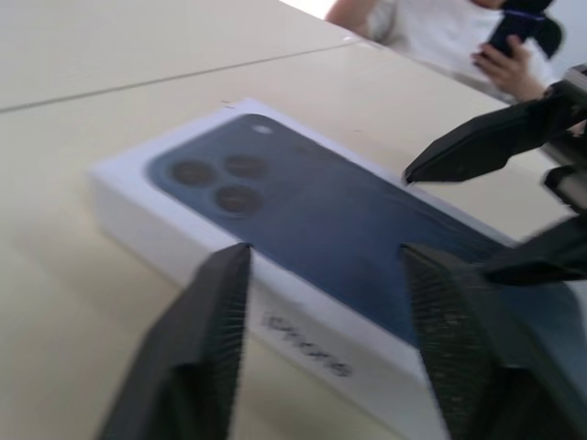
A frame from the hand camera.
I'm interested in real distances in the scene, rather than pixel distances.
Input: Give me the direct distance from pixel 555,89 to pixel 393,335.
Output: About 13.2 cm
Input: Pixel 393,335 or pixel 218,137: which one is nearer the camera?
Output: Pixel 393,335
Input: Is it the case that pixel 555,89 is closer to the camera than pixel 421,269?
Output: No
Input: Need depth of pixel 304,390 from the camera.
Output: About 12.1 cm
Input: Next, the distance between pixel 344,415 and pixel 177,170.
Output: About 10.8 cm
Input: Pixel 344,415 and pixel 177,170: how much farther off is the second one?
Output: About 2.3 cm
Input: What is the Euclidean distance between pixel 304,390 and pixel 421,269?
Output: About 6.1 cm
